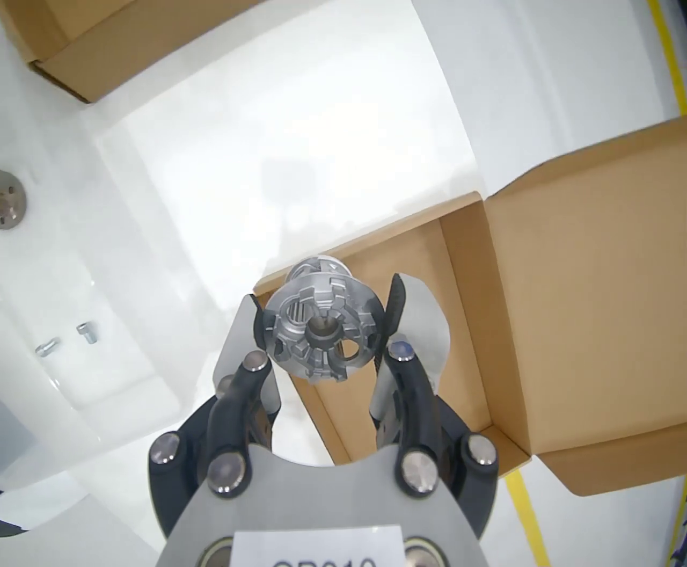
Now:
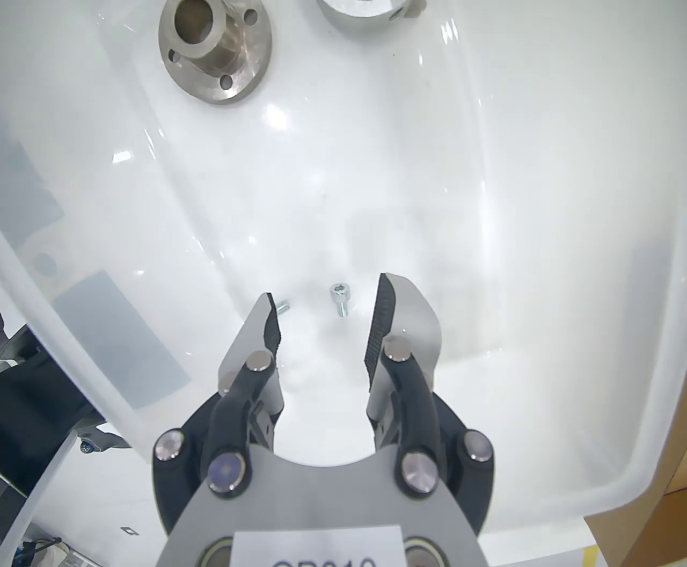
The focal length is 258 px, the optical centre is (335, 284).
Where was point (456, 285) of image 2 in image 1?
[166, 308]
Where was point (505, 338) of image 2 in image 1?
[213, 339]
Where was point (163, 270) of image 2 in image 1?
out of view
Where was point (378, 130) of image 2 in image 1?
[93, 225]
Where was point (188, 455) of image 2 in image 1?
on the gripper
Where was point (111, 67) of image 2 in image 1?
out of view
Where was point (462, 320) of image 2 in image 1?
[180, 331]
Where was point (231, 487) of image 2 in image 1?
on the gripper
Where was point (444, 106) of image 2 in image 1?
[125, 209]
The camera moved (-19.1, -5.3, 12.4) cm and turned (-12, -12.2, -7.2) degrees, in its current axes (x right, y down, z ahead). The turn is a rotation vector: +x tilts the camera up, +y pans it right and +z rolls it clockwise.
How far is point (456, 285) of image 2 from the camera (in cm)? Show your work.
Match in image 1: (166, 308)
Lens distortion: small
Without the rotation = (166, 308) rotated by (12, 12.2, 7.2) degrees = (236, 238)
Disparity in x = 236 - 456 = -220 px
Pixels from centre = 236 - 335 = -99 px
Depth = (focal length · move right - pixels from centre · move ahead) / disparity = (258 · (-19.1) - (-99) · 12.4) / (-220) = (-4927.8 - (-1227.6)) / (-220) = -3700.2 / (-220) = 16.8 cm
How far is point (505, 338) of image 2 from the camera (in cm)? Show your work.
Match in image 1: (213, 339)
Lens distortion: small
Without the rotation = (213, 339) rotated by (12, 12.2, 7.2) degrees = (274, 271)
Disparity in x = 274 - 505 = -231 px
Pixels from centre = 274 - 335 = -61 px
Depth = (focal length · move right - pixels from centre · move ahead) / disparity = (258 · (-19.1) - (-61) · 12.4) / (-231) = (-4927.8 - (-756.4)) / (-231) = -4171.4 / (-231) = 18.1 cm
